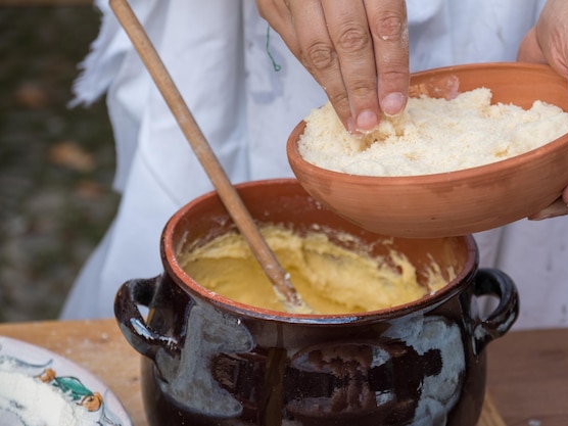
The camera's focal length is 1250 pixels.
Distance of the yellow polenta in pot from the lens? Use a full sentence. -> Relative to the camera, the yellow polenta in pot sits at a depth of 31.8 inches.
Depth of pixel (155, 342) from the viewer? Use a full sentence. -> In camera coordinates, pixel (155, 342) has a depth of 26.0 inches.
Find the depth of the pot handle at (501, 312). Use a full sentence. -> Looking through the camera, the pot handle at (501, 312) is about 27.1 inches away.
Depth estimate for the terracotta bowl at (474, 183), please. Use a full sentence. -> The terracotta bowl at (474, 183) lies at roughly 24.0 inches from the camera.
